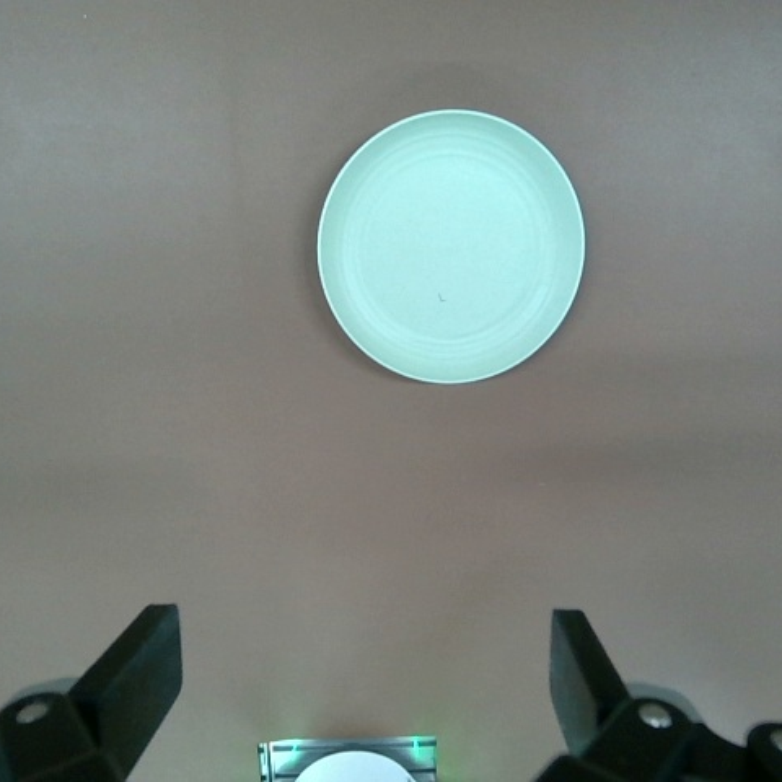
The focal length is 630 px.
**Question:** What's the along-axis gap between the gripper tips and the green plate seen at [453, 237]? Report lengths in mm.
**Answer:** Depth-wise, along the approach, the green plate seen at [453, 237] lies in front of the fingers by 398 mm.

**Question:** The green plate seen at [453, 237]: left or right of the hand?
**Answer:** In this image, the green plate seen at [453, 237] sits on the gripper's right.

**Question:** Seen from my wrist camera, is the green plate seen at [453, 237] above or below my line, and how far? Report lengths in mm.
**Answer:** In tool coordinates, the vertical delta from the gripper's pointing axis to the green plate seen at [453, 237] is 149 mm up.

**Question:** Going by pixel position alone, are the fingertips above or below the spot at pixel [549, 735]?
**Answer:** The fingertips appear above the spot at pixel [549, 735] in the image.

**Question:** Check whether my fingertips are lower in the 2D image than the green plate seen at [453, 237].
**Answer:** Yes.

